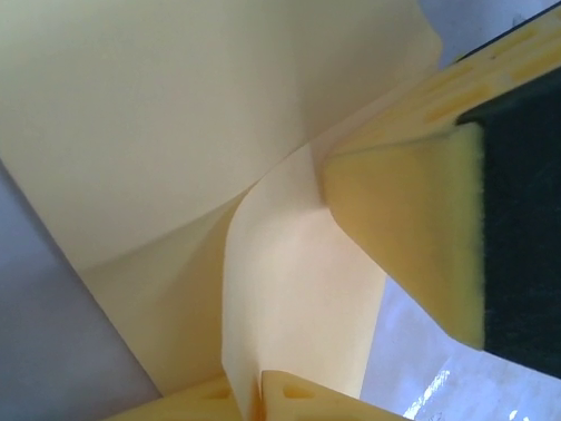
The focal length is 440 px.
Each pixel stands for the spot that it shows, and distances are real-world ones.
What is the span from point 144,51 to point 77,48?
0.41 inches

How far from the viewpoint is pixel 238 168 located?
0.083 meters

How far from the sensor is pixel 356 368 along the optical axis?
0.364ft

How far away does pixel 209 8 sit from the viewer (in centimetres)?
7.6

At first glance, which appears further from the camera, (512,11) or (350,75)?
(512,11)

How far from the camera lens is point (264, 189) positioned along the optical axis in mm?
88

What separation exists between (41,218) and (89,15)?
31 mm

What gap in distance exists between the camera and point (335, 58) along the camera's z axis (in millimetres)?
95

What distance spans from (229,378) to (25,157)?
0.173 feet

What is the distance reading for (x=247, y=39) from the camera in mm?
81

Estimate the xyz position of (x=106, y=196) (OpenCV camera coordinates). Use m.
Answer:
(-0.028, -0.002, 0.069)

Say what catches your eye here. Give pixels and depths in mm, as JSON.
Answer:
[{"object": "paper", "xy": [183, 105], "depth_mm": 75}]

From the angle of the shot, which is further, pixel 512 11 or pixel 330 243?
pixel 512 11

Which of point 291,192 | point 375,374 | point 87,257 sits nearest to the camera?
point 87,257

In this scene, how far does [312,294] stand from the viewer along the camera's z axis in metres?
0.099

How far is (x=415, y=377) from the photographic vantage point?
0.420 ft

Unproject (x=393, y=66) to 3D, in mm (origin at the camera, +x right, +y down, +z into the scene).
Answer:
(27, -34, 107)
